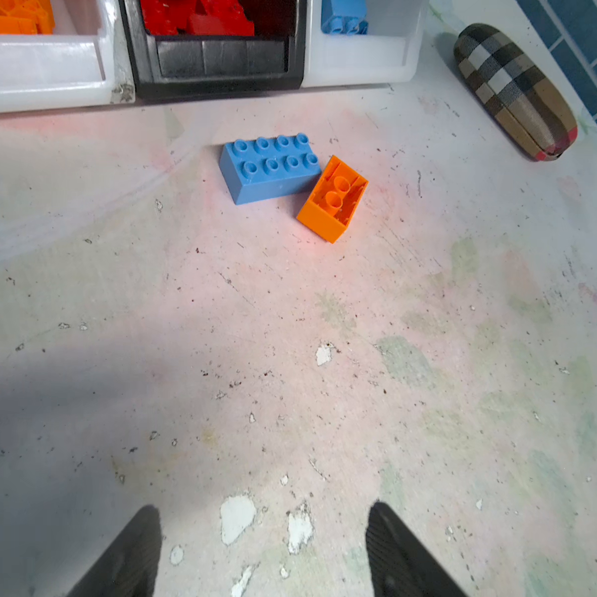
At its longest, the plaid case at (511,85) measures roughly 0.158 m.
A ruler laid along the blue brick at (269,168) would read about 0.067 m.
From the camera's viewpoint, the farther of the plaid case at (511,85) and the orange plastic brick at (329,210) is the plaid case.
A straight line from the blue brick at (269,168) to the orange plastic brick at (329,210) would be 0.048 m long.
